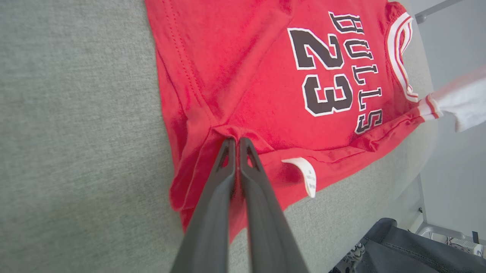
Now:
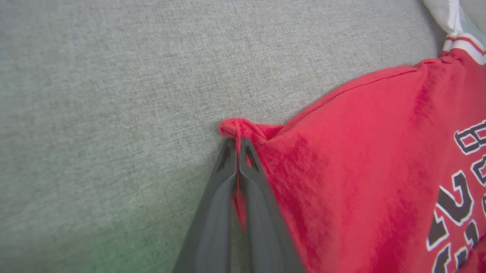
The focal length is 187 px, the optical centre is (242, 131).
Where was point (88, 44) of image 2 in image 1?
out of view
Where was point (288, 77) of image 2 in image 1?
out of view
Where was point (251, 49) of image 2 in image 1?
out of view
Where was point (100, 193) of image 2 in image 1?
[56, 13]
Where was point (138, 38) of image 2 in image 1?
out of view
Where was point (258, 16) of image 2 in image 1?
out of view
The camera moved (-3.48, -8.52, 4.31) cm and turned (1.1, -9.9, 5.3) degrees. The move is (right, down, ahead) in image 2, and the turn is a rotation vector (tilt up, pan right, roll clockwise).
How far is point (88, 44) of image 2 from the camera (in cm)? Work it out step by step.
Same point in image 1: out of view, so can't triangulate
Estimated depth ≈ 8.8 cm
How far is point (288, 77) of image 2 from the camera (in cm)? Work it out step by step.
Same point in image 1: out of view, so can't triangulate
Estimated depth ≈ 11.5 cm
